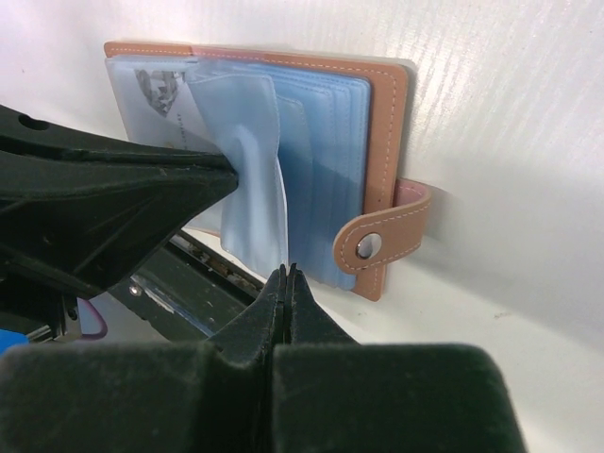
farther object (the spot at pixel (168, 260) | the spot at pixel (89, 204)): spot at pixel (168, 260)
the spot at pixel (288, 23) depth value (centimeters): 13.4
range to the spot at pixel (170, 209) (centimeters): 16.7
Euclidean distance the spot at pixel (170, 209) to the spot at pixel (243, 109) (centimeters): 5.6
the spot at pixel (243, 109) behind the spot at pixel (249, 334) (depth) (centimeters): 6.3
